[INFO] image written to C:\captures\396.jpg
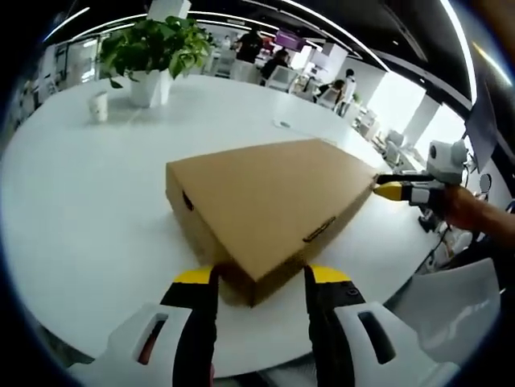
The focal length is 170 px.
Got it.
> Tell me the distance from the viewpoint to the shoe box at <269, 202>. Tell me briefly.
That's 12.5cm.
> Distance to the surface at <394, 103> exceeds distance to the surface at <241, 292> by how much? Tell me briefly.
350.2cm more distance.
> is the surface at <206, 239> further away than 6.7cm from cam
yes
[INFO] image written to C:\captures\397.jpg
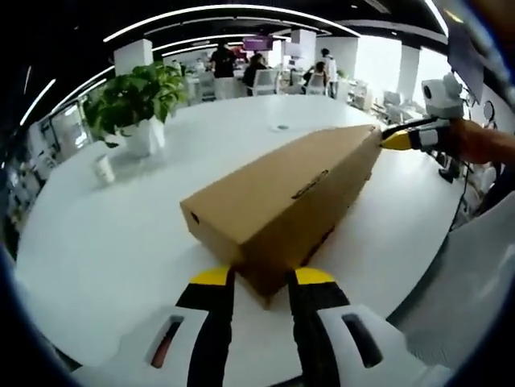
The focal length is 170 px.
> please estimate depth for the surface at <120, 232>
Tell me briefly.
Close to 25.7cm.
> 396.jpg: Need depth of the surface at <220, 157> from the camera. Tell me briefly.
Maybe 16.8cm.
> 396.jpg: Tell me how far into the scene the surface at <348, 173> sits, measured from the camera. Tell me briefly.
I'd say 19.4cm.
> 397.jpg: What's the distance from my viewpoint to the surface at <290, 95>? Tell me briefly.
Approximately 104.9cm.
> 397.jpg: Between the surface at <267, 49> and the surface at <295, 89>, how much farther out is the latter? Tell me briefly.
Estimated 64.0cm.
